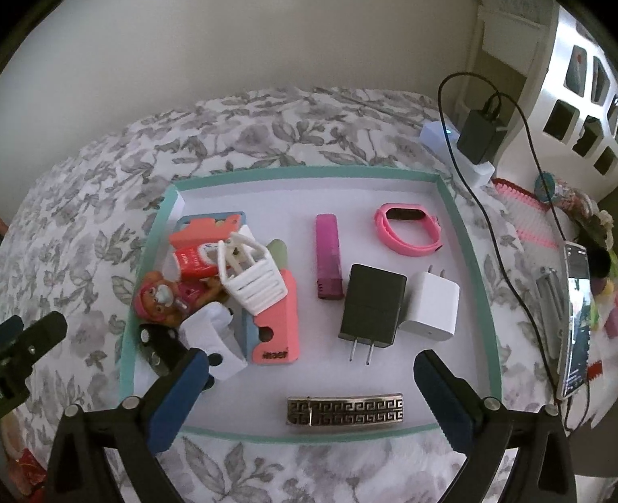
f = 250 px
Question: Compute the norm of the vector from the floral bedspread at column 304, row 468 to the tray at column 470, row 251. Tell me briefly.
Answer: ~22.4 cm

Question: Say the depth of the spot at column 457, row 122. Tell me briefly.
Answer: About 46.3 cm.

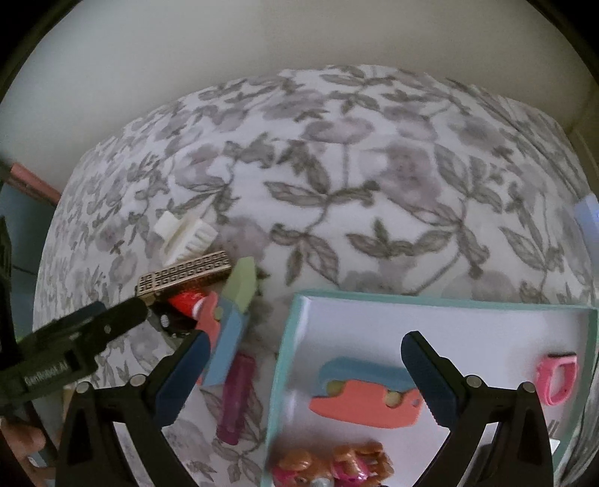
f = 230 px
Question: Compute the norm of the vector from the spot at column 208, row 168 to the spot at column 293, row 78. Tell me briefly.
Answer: ~18.0 cm

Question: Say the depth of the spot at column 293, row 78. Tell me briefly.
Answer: About 24.1 cm.

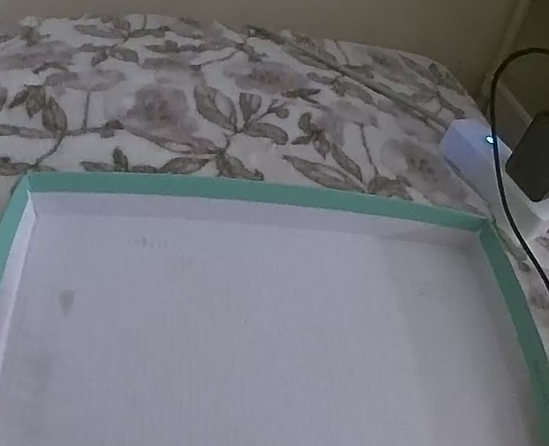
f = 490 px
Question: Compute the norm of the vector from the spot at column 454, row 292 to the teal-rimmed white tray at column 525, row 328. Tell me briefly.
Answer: ~5.3 cm

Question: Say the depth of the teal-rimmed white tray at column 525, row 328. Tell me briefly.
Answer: About 26.2 cm.

